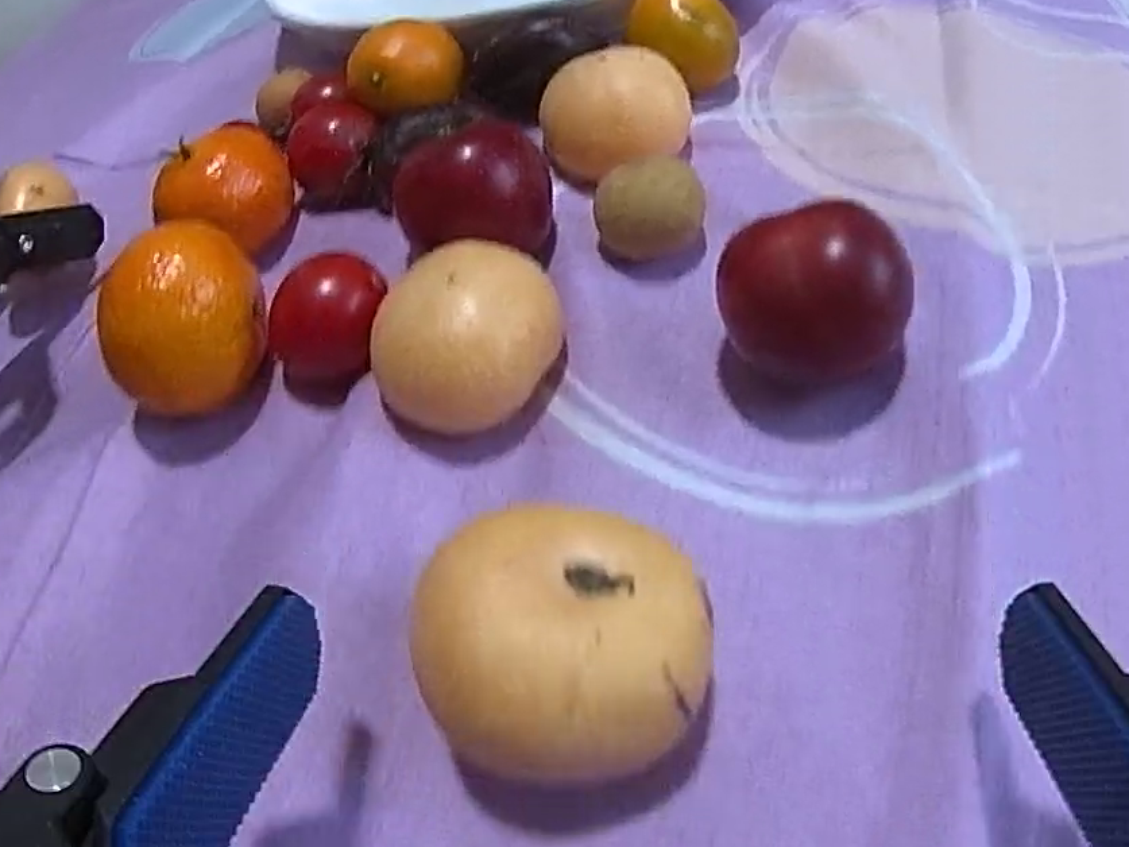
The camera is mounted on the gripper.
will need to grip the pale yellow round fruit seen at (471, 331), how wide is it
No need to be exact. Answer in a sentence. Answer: Width-wise, the pale yellow round fruit seen at (471, 331) comes in at 4 centimetres.
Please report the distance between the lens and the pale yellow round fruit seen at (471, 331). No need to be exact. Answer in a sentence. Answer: The estimated depth of the pale yellow round fruit seen at (471, 331) from the camera is 17 centimetres.
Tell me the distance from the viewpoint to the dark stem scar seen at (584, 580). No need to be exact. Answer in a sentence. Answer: Relative to the camera, the dark stem scar seen at (584, 580) sits at a depth of 12 centimetres.
